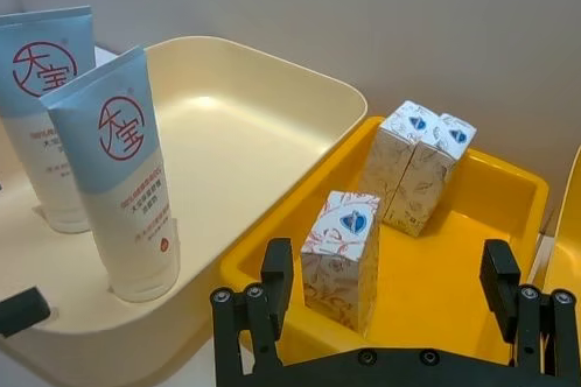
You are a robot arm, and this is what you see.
Given the tube at (37, 51) and the yellow tray at (429, 301), the farther one from the lens is the yellow tray.
The camera's distance to the white carton at (442, 147) comes out to 367 mm.
A gripper closing on the white carton at (442, 147) needs an opening of about 34 mm.
The estimate for the length of the white carton at (442, 147) is 113 mm.
